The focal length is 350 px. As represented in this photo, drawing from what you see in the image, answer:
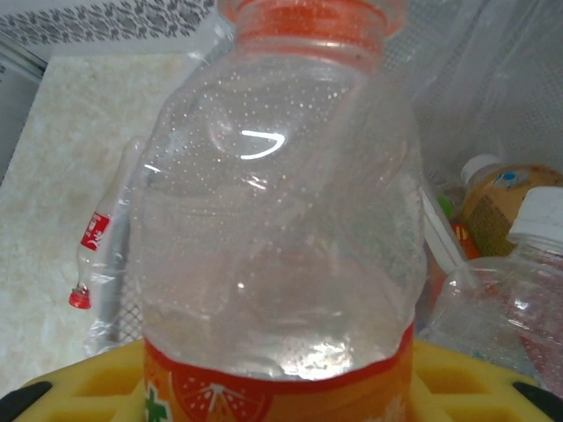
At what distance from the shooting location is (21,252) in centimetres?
58.0

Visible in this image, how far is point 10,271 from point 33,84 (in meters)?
0.403

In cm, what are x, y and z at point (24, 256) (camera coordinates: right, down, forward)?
(-43.3, 7.0, 57.5)

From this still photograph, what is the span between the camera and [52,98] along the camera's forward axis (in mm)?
654

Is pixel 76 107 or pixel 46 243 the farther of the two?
pixel 76 107

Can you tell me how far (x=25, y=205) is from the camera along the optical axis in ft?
1.987

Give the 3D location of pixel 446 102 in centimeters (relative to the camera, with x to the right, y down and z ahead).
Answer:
(9.8, -6.7, 20.5)

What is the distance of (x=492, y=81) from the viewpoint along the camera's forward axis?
0.184 metres

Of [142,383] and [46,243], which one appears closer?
[142,383]

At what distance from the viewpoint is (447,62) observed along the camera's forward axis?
0.175 m

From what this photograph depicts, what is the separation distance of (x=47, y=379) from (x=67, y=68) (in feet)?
2.513

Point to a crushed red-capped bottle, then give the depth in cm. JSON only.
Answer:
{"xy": [91, 250], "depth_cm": 44.3}

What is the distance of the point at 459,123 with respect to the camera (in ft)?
0.734

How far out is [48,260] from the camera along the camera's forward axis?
0.551 m

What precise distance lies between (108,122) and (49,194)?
0.532 ft

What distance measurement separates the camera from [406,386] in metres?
0.062

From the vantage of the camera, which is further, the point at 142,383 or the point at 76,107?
the point at 76,107

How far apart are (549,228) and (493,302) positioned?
0.035 m
